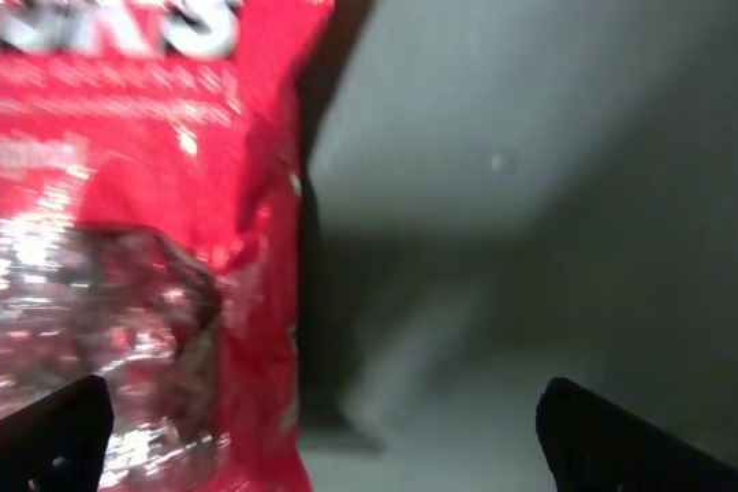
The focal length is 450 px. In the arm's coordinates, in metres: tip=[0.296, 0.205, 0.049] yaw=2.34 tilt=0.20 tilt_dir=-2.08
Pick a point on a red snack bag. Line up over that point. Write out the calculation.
Red snack bag: at (93, 168)
Going straight down, the gripper lands at: (324, 339)
Gap right in the image ≈ -0.051 m
Gap up in the image ≈ 0.048 m
Image right, in the arm's axes = (cos(yaw), sin(yaw)) = (cos(2.34), sin(2.34)) = (-0.696, 0.718)
Image up, in the arm's axes = (-sin(yaw), cos(yaw)) = (-0.718, -0.696)
Move = gap right × image right + gap up × image up = -0.051 × (-0.696, 0.718) + 0.048 × (-0.718, -0.696) = (0.001, -0.070) m
Target = tip + move = (0.296, 0.205) + (0.001, -0.070) = (0.297, 0.135) m
Length of the move = √(0.001² + (-0.070)²) = 0.070 m
Lined up to begin with (within 0.02 m)? 0.070 ≥ 0.02, so no
